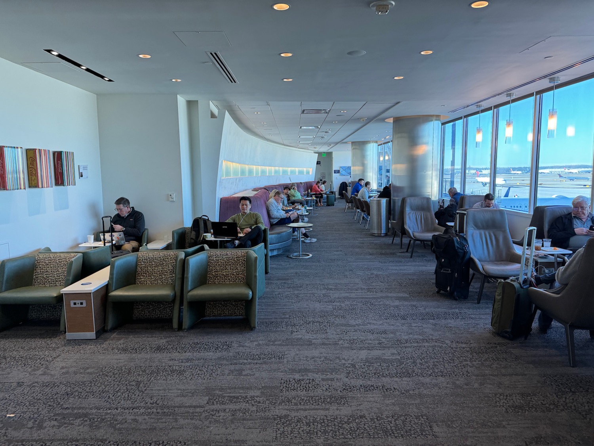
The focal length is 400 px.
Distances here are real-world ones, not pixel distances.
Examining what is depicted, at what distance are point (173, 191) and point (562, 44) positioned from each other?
5942 mm

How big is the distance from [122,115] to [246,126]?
6555mm

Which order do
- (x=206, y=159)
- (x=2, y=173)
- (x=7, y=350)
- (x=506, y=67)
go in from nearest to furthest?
1. (x=7, y=350)
2. (x=2, y=173)
3. (x=506, y=67)
4. (x=206, y=159)

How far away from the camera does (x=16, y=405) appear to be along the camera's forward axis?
9.55 ft

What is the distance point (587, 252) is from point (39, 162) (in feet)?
20.4

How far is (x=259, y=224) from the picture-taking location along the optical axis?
22.6 ft

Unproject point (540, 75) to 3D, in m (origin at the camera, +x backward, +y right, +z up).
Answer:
(-6.11, 3.76, 2.27)

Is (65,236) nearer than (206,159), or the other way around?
(65,236)

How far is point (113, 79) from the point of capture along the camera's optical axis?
18.6ft

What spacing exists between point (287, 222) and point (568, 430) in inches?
289

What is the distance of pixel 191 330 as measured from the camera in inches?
170

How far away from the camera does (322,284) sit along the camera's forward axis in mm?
6020

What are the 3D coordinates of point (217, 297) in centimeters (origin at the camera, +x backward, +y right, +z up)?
(-417, -84, -79)

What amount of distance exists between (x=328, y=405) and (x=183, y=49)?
3900 mm

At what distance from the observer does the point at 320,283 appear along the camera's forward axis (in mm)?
6066

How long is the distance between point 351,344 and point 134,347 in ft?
7.00

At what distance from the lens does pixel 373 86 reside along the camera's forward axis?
255 inches

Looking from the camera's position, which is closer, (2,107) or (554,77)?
(2,107)

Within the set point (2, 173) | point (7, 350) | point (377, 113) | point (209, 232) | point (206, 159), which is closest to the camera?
point (7, 350)

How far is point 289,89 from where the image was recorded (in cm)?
659

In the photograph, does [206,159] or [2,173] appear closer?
[2,173]

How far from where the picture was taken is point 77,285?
414 centimetres

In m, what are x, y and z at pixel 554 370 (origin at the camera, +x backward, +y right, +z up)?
(-3.34, 2.18, -1.25)
